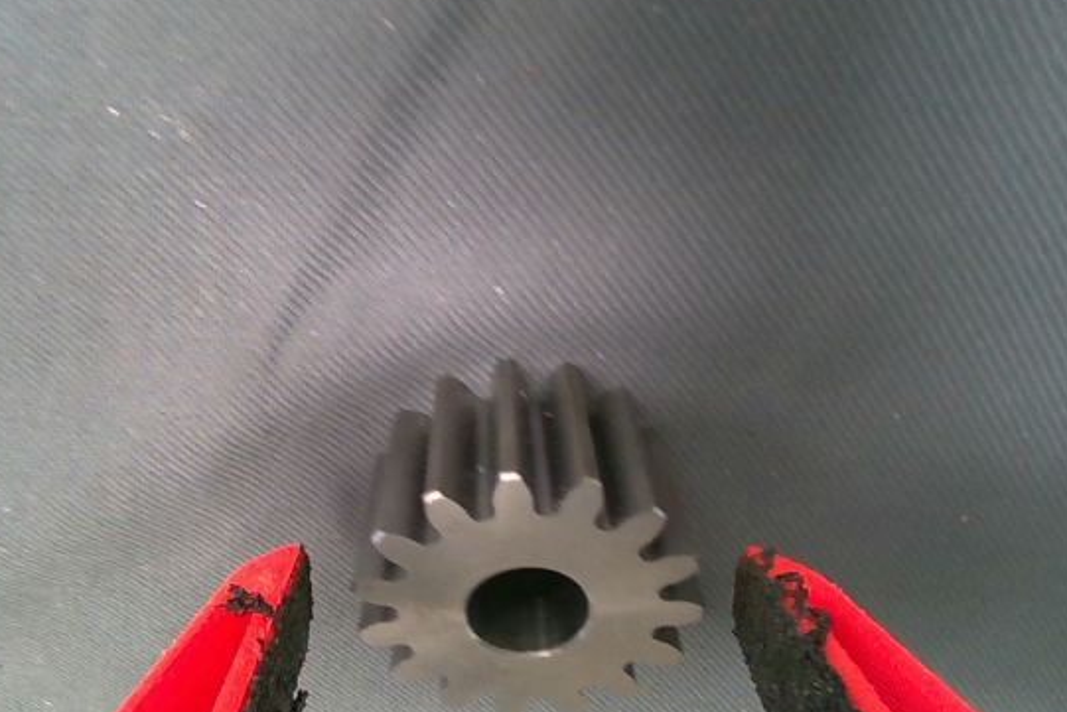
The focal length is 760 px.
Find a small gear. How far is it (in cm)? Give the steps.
Pixel: (519, 588)
Edge pixels: (513, 363), (536, 699)
Span in pixels = sqrt((536 - 513)^2 + (699 - 363)^2) = 337 px
Real span ≈ 4.3 cm
Distance = focal length * real span / span in pixels = 760 * 4.3 / 337 = 9.7 cm
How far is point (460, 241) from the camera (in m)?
0.091
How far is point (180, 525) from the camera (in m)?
0.117
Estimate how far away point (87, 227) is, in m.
0.091
